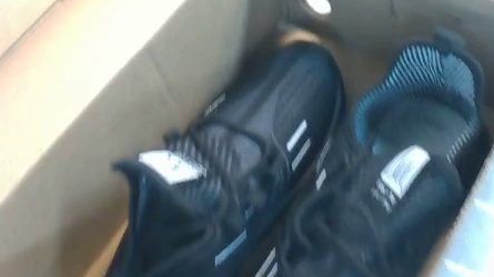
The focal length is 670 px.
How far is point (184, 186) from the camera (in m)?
0.37
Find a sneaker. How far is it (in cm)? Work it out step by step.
Position in the image: (361, 236)
Endpoints: (303, 199), (418, 271)
Apparent span = √((418 - 303)² + (271 - 199)²) = 136 px
Actual span ≈ 7.6 cm
Distance = focal length · actual span / apparent span = 670 · 7.6 / 136 = 37.4 cm
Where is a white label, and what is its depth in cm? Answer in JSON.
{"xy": [405, 166], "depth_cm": 38.9}
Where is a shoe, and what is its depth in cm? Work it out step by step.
Position in the image: (208, 192)
Endpoints: (165, 141), (277, 216)
Apparent span = √((277 - 165)² + (216 - 141)²) = 135 px
Actual span ≈ 8.5 cm
Distance = focal length · actual span / apparent span = 670 · 8.5 / 135 = 42.2 cm
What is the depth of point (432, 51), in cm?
42.0
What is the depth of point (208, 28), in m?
0.47
